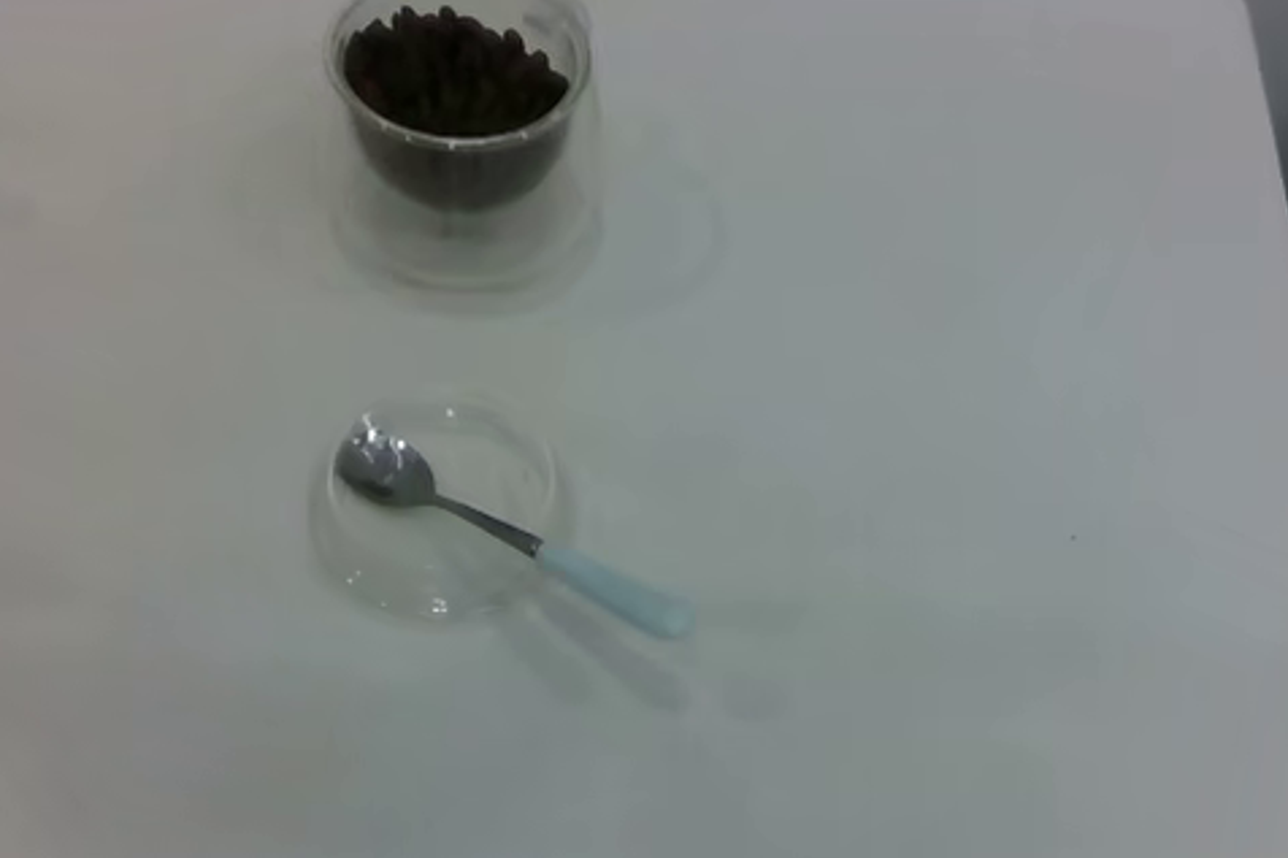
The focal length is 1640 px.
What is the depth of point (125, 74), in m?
0.632
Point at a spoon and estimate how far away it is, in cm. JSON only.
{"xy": [377, 461], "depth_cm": 54.8}
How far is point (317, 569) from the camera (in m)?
0.530
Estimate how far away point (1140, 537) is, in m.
0.564
